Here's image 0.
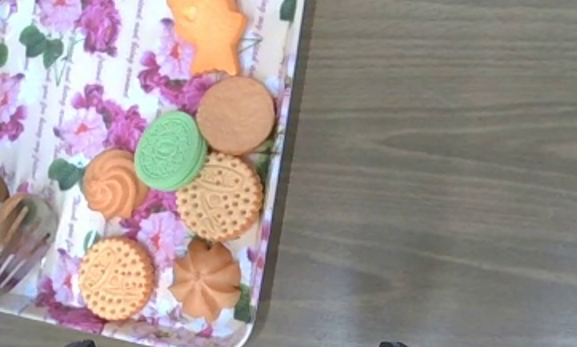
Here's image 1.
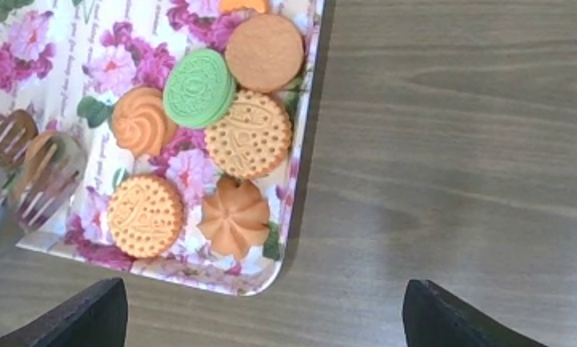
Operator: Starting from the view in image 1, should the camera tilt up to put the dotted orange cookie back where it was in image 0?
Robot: yes
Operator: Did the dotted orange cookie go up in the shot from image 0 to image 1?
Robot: yes
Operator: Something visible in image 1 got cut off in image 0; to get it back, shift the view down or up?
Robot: down
